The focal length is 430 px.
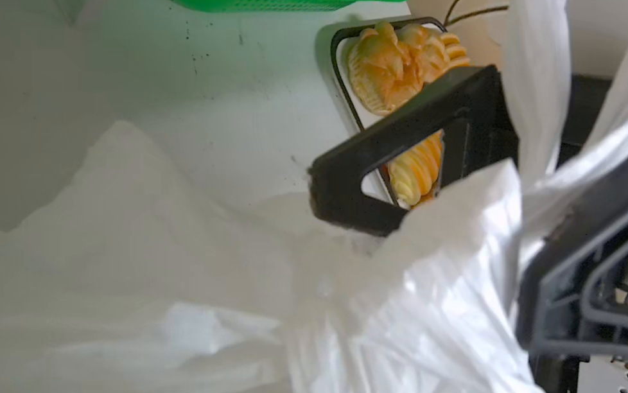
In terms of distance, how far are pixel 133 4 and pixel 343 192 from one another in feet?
0.95

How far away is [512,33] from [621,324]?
2.84 inches

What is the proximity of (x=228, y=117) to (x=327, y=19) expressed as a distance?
17.4 cm

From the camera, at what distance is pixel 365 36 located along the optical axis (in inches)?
17.96

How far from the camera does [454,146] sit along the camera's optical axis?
0.15 metres

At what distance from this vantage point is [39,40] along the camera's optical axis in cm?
31.5

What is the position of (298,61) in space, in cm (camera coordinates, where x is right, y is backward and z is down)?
(-0.9, -43.5, -11.8)

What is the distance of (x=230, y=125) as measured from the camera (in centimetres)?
37.3

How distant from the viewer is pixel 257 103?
393 millimetres

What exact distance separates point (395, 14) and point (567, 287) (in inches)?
21.30

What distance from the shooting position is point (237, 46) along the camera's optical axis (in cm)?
39.9

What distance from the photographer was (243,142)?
37.5 centimetres

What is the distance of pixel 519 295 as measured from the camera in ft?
0.26

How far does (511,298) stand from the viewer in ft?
0.27

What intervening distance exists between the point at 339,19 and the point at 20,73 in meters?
0.29

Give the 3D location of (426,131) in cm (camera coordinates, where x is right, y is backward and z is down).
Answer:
(3.5, -13.1, -1.9)

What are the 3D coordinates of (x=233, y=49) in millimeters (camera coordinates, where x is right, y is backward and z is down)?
(-60, -395, -112)
